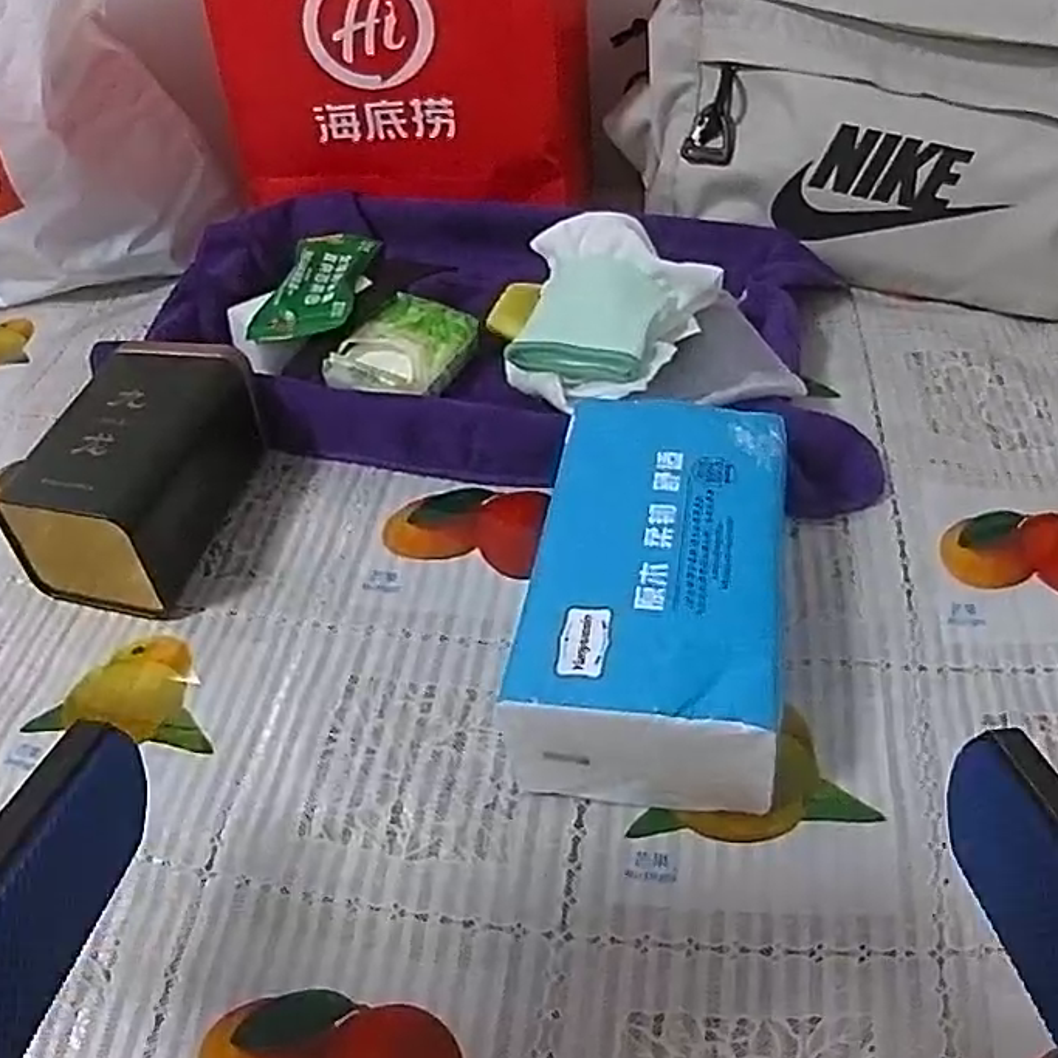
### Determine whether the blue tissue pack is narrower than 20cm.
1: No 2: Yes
2

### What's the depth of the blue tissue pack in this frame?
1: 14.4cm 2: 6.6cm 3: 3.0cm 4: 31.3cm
4

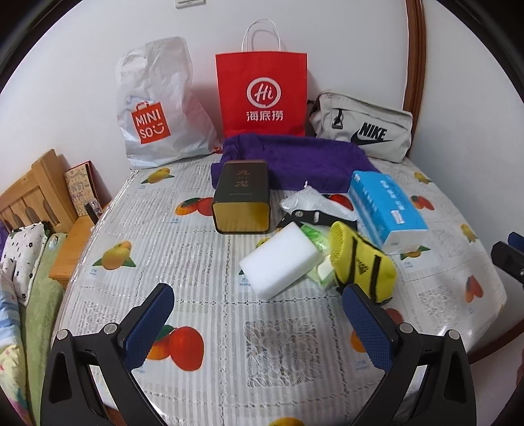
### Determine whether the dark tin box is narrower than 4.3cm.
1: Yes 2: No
2

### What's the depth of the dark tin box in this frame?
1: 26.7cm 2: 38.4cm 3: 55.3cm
1

